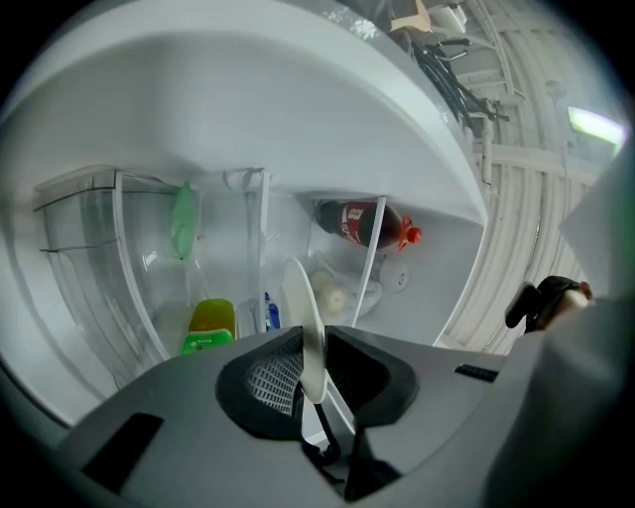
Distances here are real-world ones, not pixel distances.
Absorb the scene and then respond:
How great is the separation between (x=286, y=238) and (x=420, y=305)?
1.503ft

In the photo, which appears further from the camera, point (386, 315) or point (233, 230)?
point (386, 315)

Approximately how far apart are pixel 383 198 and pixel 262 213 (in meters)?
0.203

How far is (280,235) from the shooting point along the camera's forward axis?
467 millimetres

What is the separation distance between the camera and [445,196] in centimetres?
14.6

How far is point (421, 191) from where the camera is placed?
15.9cm

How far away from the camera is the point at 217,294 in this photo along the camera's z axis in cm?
41.2

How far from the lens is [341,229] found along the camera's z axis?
369 mm

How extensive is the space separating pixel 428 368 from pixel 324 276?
449mm

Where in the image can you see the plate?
(306,322)

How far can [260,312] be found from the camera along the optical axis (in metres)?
0.197

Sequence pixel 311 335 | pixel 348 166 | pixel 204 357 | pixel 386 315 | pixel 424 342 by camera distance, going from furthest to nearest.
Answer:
1. pixel 386 315
2. pixel 424 342
3. pixel 348 166
4. pixel 311 335
5. pixel 204 357

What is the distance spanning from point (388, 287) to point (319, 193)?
1.180 ft

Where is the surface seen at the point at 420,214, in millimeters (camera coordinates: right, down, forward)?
(290, -105, 360)

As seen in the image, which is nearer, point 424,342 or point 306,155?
point 306,155

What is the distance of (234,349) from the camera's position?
2.60 inches

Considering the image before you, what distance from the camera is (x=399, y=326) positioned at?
16.59 inches

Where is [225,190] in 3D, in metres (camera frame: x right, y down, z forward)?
(-0.240, -0.165, 0.349)
